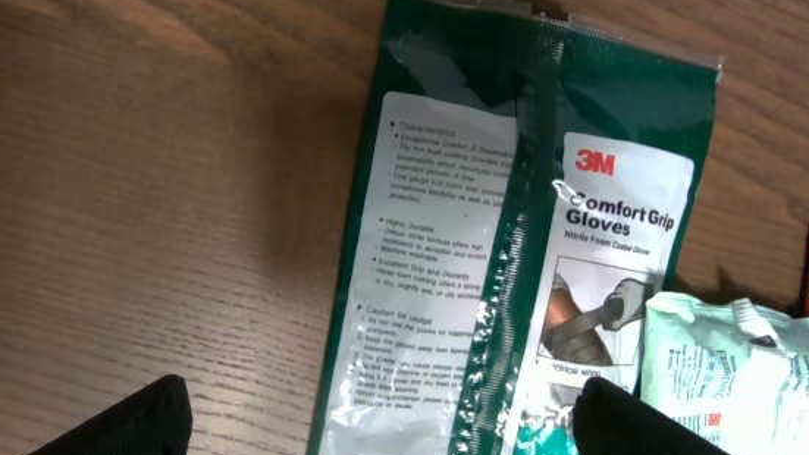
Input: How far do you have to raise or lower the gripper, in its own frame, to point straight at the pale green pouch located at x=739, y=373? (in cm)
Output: down: 5.5cm
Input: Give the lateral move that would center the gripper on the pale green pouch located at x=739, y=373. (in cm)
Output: right: 13.9cm
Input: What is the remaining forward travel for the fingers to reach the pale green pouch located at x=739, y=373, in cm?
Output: ~6.9cm
